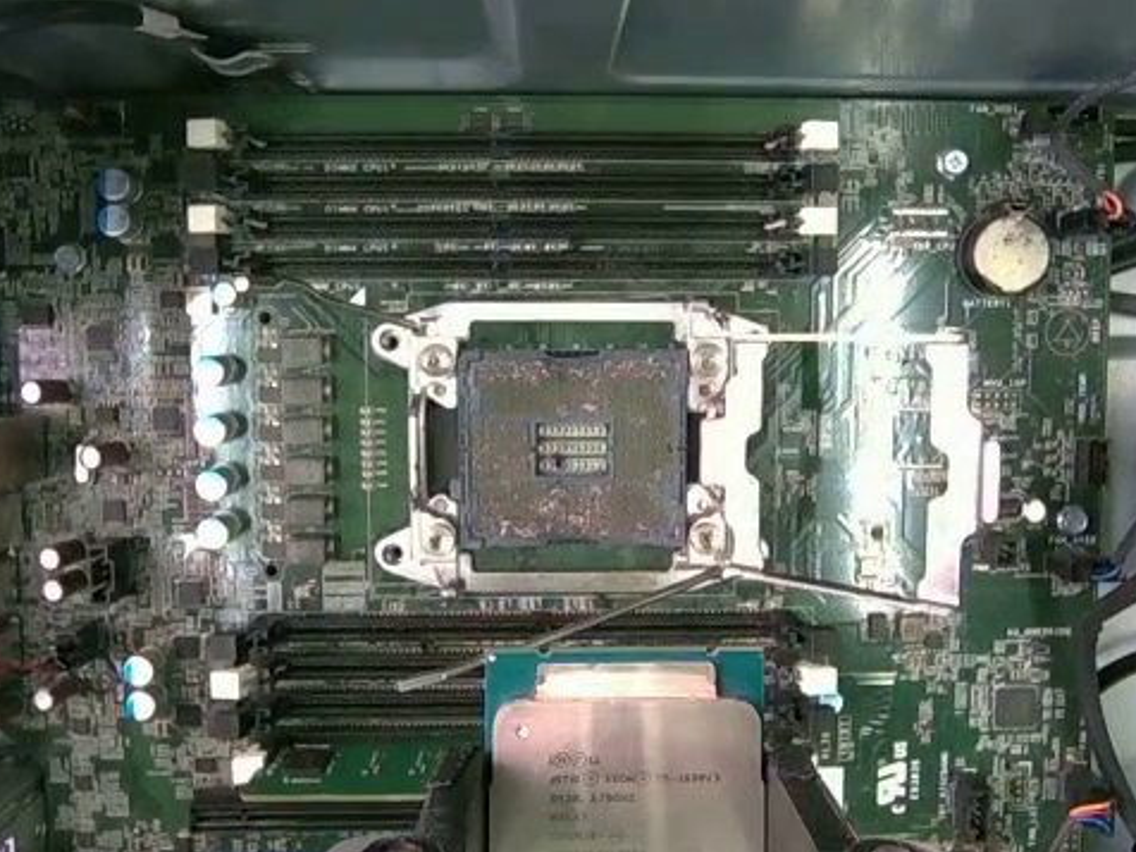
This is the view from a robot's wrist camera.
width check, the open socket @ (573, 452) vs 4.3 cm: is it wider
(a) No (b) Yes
(b)
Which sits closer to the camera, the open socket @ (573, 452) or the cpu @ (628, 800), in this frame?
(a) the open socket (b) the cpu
(b)
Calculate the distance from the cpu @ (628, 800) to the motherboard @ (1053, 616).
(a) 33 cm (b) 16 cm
(b)
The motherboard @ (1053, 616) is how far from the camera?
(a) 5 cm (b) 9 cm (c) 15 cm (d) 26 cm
(d)
